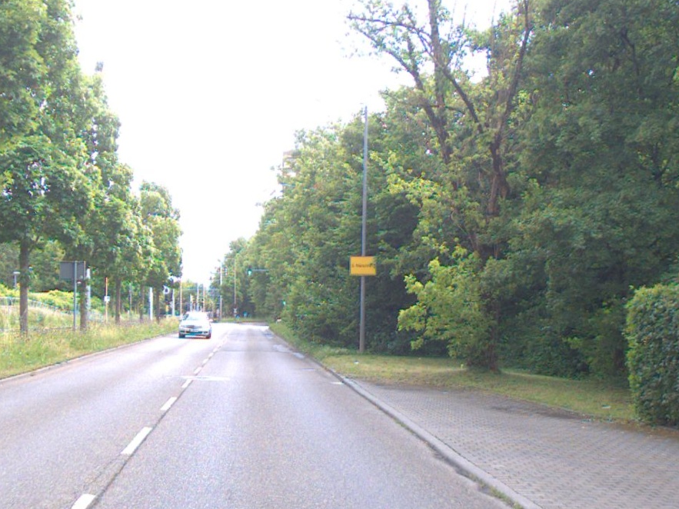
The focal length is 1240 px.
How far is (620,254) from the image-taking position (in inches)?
912

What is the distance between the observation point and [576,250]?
2407 cm

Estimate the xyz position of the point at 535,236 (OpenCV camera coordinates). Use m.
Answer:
(3.61, -0.31, 23.14)

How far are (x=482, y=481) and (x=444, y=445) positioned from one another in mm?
2846

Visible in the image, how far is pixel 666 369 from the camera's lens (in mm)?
16850

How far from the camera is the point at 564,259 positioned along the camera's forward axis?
24.8 meters

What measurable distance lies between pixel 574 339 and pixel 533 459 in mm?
16996

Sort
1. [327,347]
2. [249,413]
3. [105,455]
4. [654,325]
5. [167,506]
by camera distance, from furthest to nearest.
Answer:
1. [327,347]
2. [249,413]
3. [654,325]
4. [105,455]
5. [167,506]

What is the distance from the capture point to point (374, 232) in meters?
43.3

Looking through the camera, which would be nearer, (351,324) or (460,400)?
(460,400)

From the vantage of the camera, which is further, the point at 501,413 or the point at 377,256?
the point at 377,256

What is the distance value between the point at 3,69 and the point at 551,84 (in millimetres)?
11438

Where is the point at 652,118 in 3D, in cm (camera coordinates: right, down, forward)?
(586, -242, 2371)

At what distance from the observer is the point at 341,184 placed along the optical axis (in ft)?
160

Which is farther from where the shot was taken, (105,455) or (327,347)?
(327,347)

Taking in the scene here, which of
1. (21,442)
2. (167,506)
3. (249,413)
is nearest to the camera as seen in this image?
(167,506)

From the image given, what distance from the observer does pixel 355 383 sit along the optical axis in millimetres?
26695

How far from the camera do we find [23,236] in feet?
114

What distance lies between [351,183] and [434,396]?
21.5 metres

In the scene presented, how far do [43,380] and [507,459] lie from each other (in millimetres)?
15134

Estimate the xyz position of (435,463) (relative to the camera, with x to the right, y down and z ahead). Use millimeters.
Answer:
(1035, 2146, 13352)

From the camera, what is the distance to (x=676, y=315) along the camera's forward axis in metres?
16.7

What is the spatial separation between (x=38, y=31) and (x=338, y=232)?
23.1m
